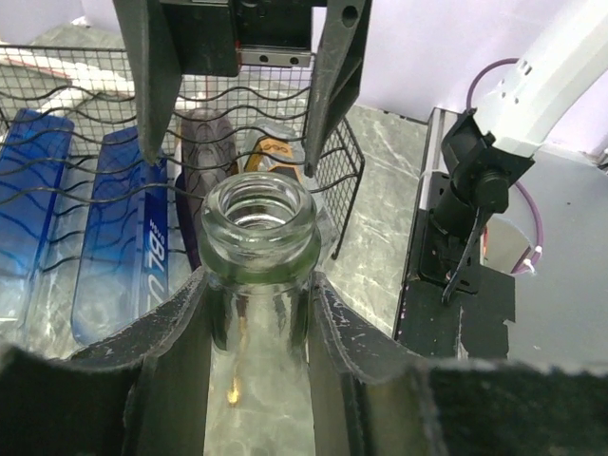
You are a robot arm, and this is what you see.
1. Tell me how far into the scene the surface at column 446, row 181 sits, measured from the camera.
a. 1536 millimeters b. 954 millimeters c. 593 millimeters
c.
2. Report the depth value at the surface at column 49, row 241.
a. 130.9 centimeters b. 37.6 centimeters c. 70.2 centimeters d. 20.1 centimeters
b.
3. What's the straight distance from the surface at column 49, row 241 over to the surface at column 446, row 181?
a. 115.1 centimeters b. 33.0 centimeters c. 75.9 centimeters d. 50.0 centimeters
d.
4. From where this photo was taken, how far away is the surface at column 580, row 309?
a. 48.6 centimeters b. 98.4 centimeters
a.
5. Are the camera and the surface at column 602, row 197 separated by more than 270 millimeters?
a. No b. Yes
b.
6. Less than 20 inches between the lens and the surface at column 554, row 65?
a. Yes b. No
a.
